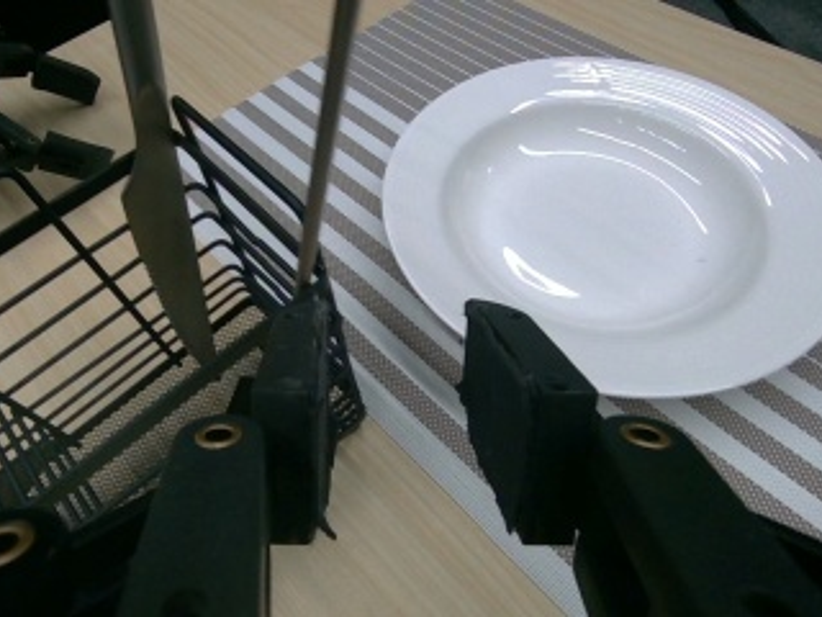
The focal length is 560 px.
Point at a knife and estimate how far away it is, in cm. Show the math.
Pixel: (155, 199)
Edges: (128, 186), (181, 177)
Size in the image = √((181 − 128)² + (186 − 177)²) = 54 px
Physical size ≈ 1.6 cm
Depth = focal length × physical size / size in the image = 560 × 1.6 / 54 = 16.6 cm
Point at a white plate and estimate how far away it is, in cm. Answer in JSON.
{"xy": [607, 199], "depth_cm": 29.9}
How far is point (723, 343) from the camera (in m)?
0.227
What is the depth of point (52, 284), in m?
0.314
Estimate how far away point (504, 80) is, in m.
0.320
